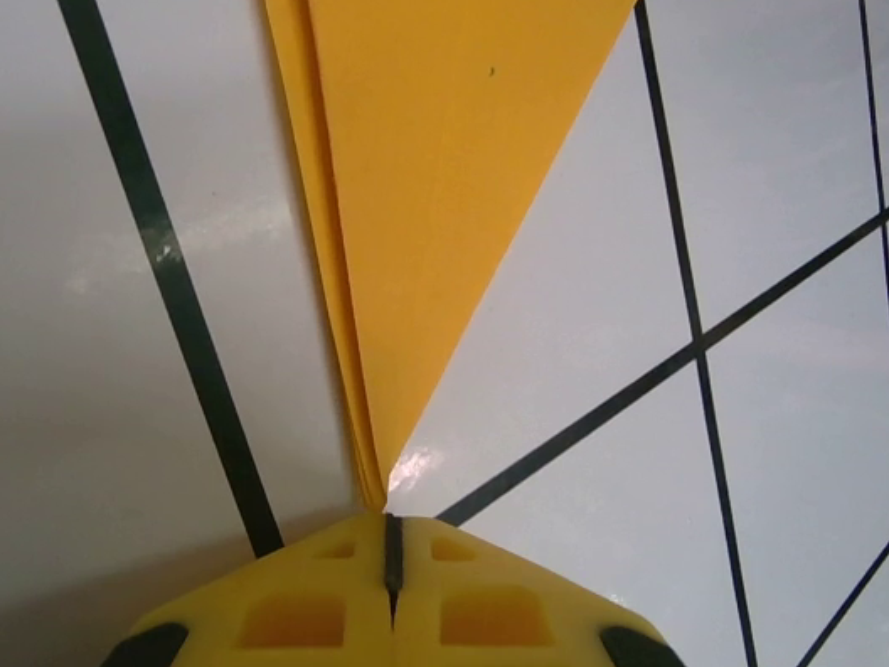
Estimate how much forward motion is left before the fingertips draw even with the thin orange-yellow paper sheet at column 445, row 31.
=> 3.7 cm
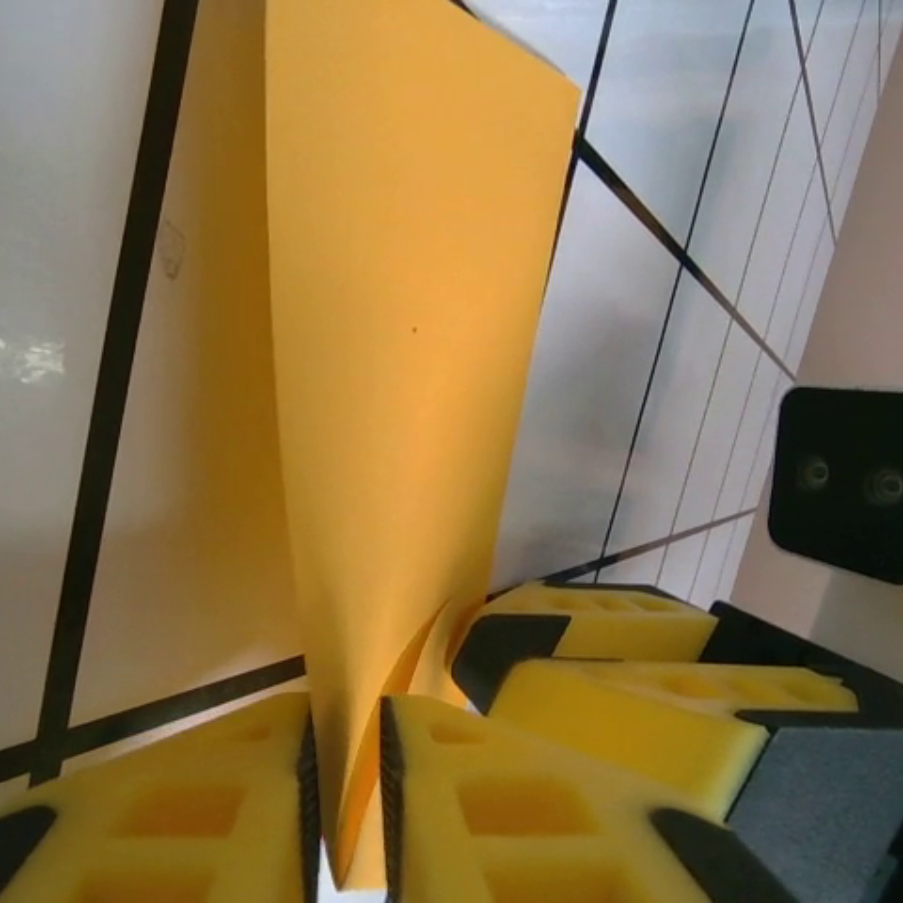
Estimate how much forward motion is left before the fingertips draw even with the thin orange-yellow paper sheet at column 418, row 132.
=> 4.1 cm
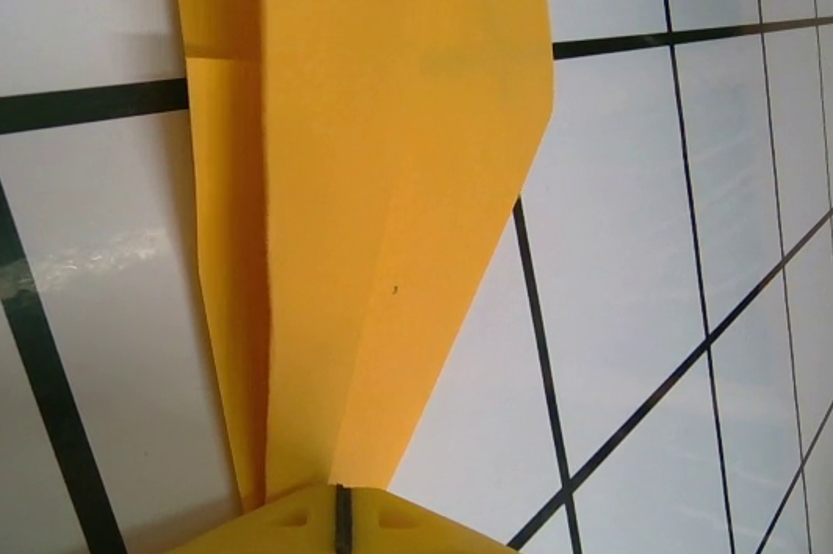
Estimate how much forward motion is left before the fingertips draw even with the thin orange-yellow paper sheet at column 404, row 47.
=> 3.8 cm
